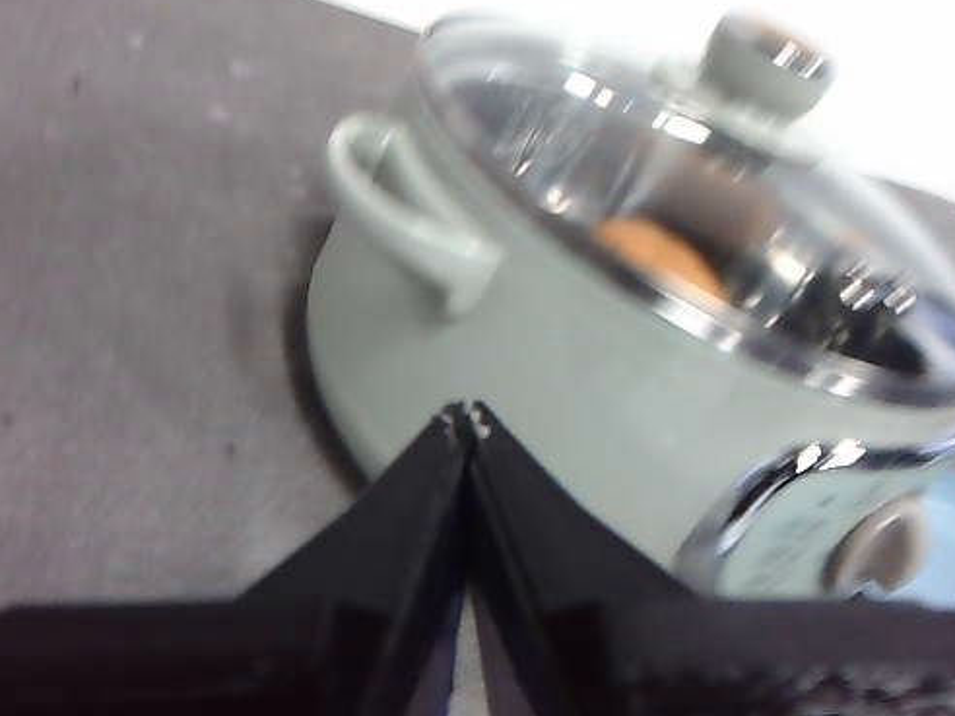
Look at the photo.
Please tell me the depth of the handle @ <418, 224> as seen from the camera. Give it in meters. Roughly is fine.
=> About 0.25 meters.
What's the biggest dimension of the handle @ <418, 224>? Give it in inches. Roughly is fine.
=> I'd say 3 inches.
